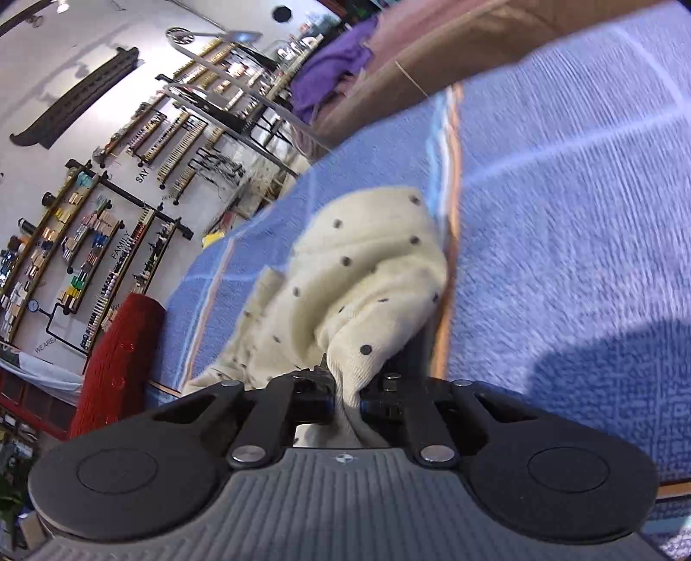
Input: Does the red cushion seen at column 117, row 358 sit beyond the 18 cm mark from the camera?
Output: Yes.
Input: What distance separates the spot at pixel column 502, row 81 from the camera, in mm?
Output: 154
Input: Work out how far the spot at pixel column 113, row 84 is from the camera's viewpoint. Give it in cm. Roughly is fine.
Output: 233
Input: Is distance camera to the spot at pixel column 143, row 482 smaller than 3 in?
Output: Yes.
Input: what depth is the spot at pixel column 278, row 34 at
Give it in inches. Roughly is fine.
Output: 142
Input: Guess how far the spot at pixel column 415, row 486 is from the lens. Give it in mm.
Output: 47
